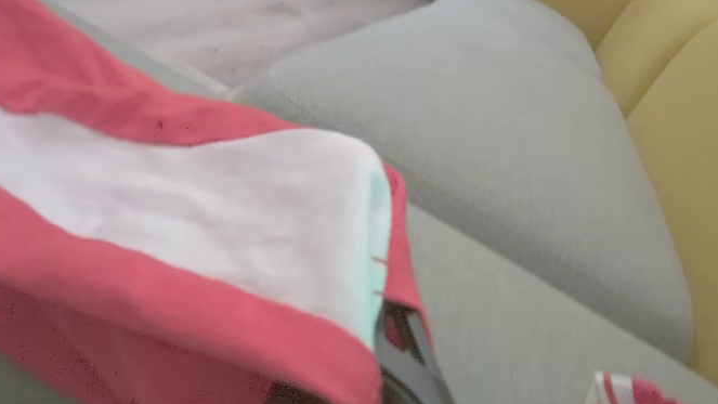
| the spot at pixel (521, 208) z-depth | 53.6 centimeters |
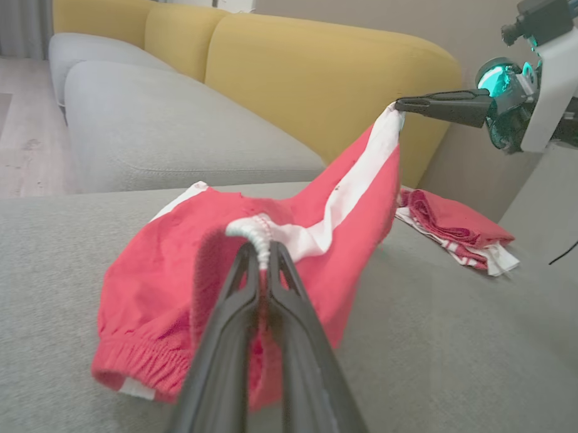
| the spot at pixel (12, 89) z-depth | 167.4 centimeters |
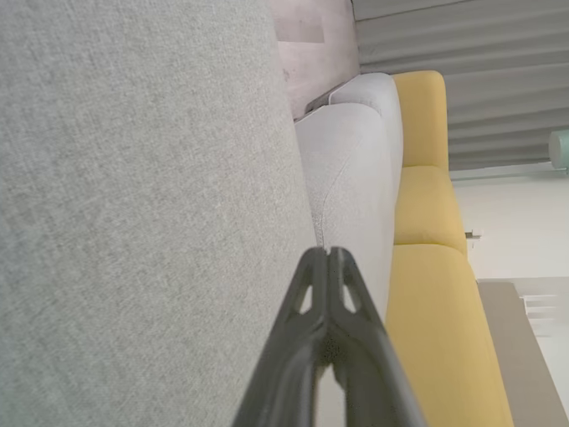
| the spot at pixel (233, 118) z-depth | 24.4 centimeters |
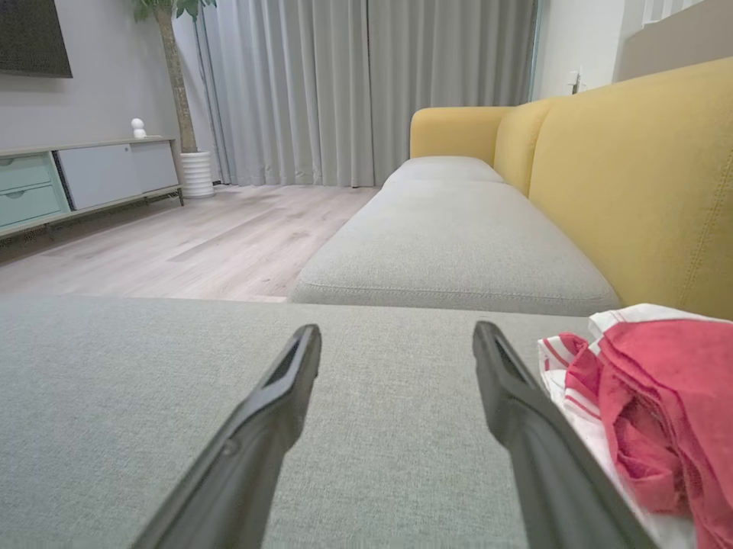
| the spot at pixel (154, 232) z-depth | 227.1 centimeters |
